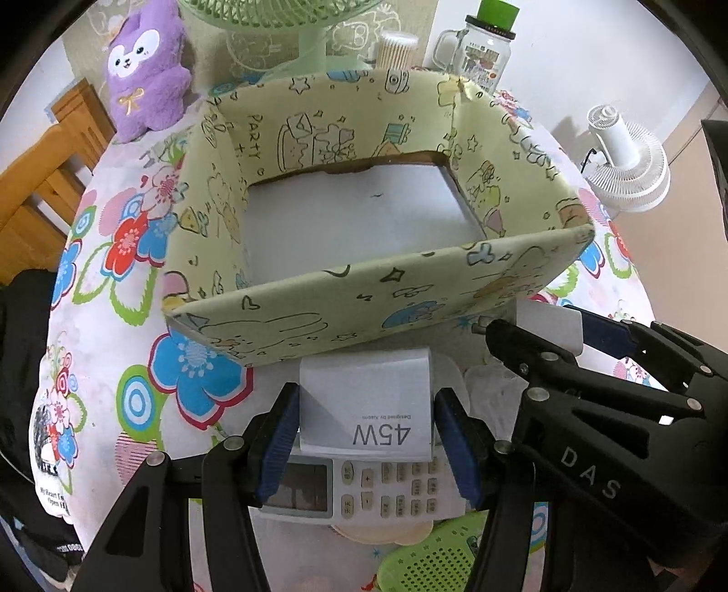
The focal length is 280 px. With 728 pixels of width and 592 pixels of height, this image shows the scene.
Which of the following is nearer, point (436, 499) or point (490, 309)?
point (436, 499)

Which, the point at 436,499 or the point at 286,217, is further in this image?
the point at 286,217

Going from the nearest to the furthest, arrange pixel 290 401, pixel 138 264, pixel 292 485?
pixel 290 401
pixel 292 485
pixel 138 264

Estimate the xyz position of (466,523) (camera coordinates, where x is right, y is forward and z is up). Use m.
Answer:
(0.065, 0.138, -0.134)

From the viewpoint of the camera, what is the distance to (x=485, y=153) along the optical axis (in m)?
0.163

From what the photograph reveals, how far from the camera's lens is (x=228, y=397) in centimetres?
15.8

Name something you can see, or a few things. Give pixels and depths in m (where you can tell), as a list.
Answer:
- pale yellow cartoon-print box (318, 319): 0.103 m
- white calculator (364, 492): 0.123 m
- purple plush (145, 69)

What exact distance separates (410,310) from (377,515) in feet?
0.350

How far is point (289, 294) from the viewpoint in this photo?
80 mm

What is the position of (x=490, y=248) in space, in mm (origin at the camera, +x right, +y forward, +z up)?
(44, 90, 25)

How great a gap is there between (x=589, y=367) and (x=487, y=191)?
0.576ft

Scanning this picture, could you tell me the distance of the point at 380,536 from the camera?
0.130m

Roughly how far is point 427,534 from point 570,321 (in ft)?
0.499

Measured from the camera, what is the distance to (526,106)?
1.451 ft

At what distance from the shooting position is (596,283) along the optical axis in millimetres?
217

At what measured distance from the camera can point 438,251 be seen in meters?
0.086

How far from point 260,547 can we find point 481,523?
0.482 ft

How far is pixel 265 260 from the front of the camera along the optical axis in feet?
0.591
